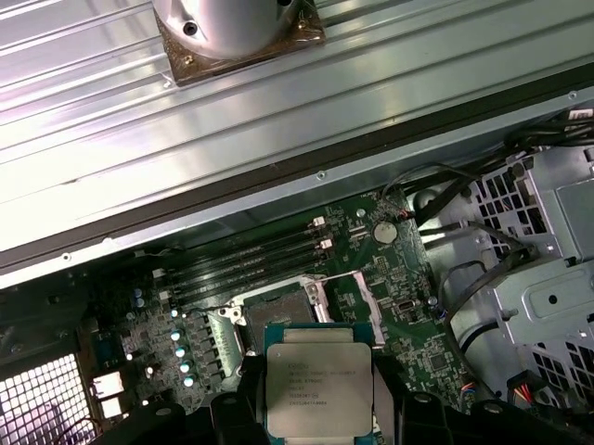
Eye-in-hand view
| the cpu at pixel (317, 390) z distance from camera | 5.7 in |
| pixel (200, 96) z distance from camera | 14.4 in |
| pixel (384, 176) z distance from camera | 11.3 in |
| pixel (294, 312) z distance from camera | 12.8 in |
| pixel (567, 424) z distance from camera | 9.3 in |
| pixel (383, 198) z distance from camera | 12.9 in |
